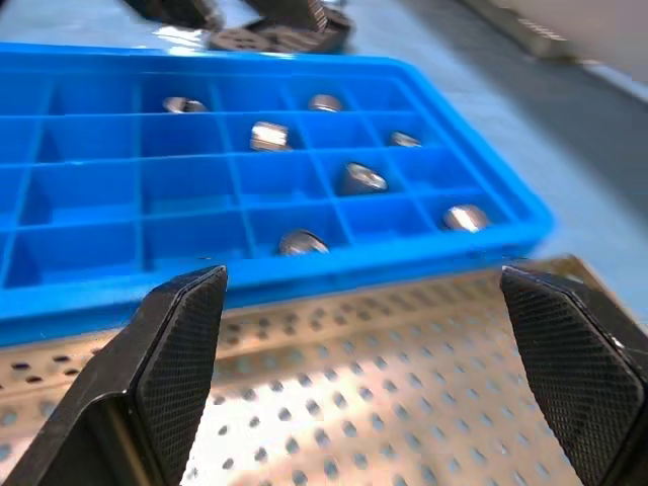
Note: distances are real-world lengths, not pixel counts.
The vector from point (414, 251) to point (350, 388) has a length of 7.4 cm.
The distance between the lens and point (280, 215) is 23.4 cm.
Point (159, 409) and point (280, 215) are 17.7 cm apart.
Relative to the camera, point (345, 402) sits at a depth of 18.5 cm.
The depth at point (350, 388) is 19.1 cm.
